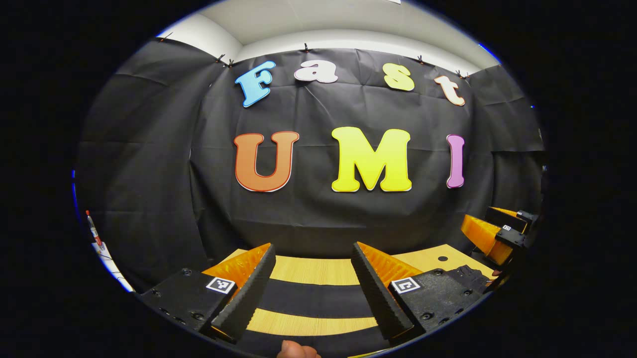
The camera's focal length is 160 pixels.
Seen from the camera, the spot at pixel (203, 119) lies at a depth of 62.1 cm.
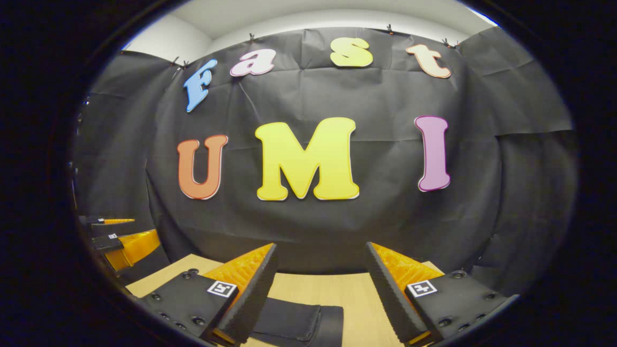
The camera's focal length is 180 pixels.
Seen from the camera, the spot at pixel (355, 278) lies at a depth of 60.8 cm.
